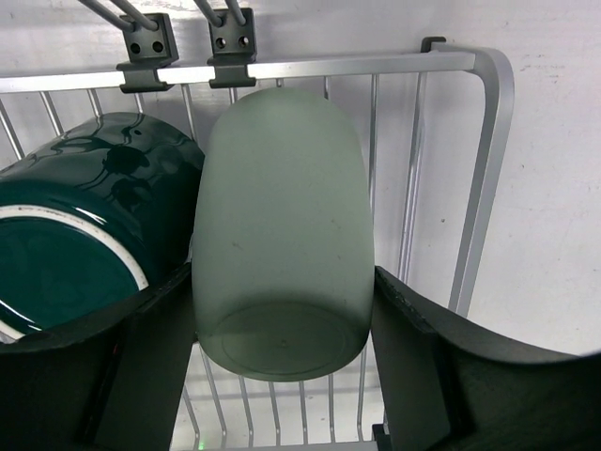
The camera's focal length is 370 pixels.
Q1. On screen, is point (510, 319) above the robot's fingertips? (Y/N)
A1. N.

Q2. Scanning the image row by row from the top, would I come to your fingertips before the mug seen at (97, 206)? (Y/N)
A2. N.

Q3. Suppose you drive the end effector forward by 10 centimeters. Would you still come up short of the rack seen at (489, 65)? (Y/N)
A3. N

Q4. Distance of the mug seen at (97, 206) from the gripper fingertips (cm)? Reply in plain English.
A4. Straight-line range from the fingertips to the mug seen at (97, 206): 7.2 centimeters.

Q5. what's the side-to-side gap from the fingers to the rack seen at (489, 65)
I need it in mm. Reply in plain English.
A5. The left/right gap between the gripper fingers and the rack seen at (489, 65) measures 80 millimeters right.

